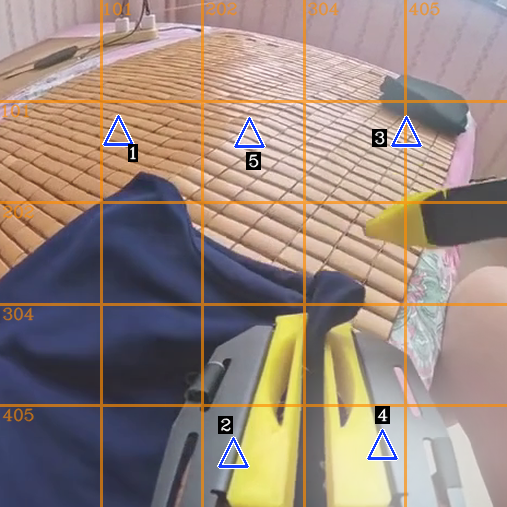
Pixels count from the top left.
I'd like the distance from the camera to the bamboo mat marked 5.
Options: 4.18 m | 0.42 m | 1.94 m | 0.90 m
0.42 m
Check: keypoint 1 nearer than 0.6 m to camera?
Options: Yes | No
Yes
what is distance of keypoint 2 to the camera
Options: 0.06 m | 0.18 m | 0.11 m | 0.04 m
0.06 m
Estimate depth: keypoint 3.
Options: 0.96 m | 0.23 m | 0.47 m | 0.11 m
0.47 m
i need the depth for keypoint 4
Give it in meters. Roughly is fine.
0.06 m
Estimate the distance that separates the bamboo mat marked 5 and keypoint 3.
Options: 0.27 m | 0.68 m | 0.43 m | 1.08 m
0.27 m
